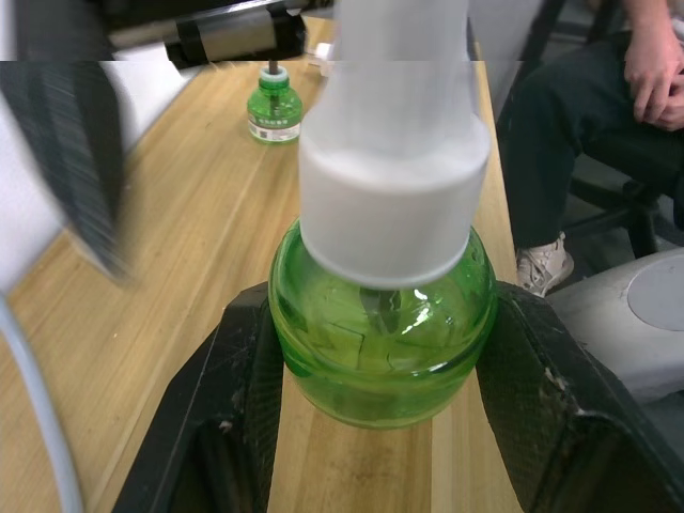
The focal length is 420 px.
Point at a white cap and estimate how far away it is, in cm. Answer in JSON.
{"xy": [395, 143], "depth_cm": 5.4}
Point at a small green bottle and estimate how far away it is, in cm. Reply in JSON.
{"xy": [274, 106], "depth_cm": 30.8}
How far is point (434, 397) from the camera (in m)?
0.076
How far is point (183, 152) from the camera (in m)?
0.302
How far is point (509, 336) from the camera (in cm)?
7.3
